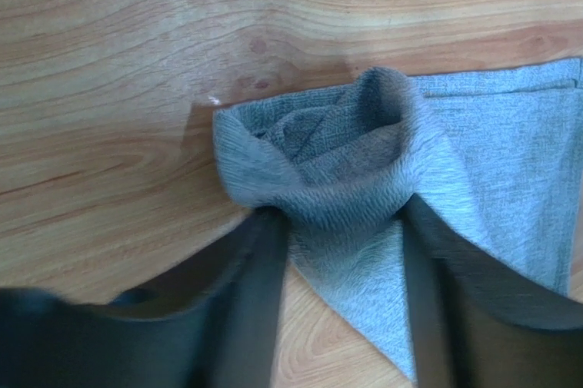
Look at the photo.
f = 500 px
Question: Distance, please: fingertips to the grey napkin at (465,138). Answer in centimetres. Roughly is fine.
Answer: 8

